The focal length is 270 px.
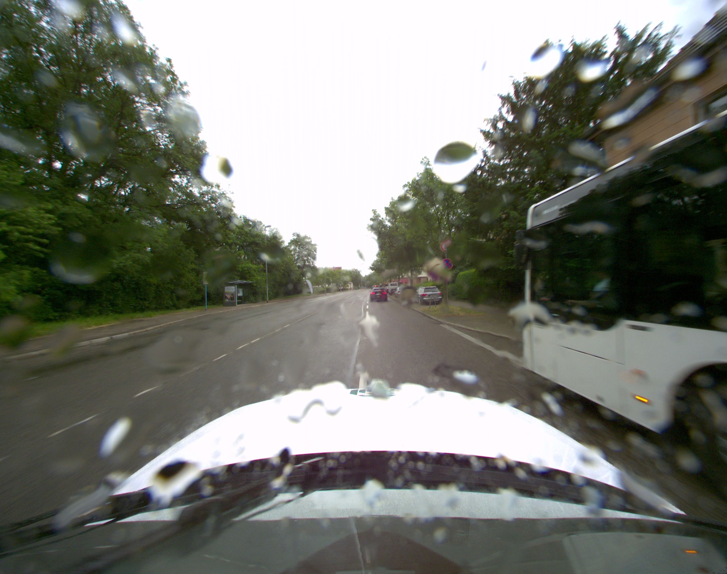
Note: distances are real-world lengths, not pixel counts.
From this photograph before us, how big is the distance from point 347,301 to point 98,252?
19136 mm

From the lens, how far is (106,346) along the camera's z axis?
9166 mm

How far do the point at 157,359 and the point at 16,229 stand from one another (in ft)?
34.5

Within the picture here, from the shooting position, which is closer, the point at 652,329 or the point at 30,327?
the point at 652,329

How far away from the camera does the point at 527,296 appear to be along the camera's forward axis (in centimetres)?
404

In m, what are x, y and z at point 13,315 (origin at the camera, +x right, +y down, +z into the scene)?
(-15.62, 1.32, 11.95)

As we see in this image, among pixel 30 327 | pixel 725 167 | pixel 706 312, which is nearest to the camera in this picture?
pixel 706 312

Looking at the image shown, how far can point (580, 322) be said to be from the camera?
297 cm

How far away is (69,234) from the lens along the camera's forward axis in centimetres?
1480

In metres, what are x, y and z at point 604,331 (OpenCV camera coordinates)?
(2.41, 0.46, 2.79)

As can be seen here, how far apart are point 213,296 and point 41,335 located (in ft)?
73.0

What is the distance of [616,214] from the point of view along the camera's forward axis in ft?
8.86

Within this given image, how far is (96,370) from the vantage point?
579 centimetres

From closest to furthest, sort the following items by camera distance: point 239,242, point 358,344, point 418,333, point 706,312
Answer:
point 706,312
point 358,344
point 418,333
point 239,242

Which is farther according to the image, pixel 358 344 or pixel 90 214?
pixel 90 214

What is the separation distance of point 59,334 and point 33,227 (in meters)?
5.63

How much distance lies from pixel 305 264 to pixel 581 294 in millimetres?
52934

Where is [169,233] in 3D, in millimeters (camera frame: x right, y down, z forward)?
(-14233, -3652, 19485)

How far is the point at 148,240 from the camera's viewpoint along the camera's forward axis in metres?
16.9

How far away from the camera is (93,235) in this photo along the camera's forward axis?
16.8 m

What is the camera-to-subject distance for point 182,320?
1689 centimetres

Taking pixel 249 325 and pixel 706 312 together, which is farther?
pixel 249 325

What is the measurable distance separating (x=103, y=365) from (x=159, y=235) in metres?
14.4
